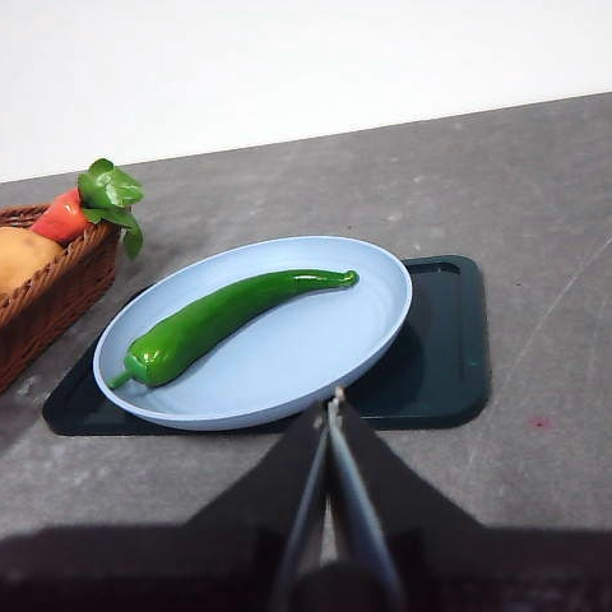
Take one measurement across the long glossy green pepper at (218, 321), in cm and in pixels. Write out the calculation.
Actual span ≈ 15.7 cm
Opposite edges: (108, 380), (318, 269)
Apparent span = √((318 - 108)² + (380 - 269)²) = 238 px
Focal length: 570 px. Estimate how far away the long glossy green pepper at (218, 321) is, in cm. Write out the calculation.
Depth = focal length · actual span / apparent span = 570 · 15.7 / 238 = 37.6 cm
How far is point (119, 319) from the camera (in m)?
0.39
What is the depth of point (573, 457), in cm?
26.1
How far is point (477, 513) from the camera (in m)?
0.25
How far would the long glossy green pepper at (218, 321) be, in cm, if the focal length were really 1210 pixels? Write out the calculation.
Depth = focal length · actual span / apparent span = 1210 · 15.7 / 238 = 79.8 cm
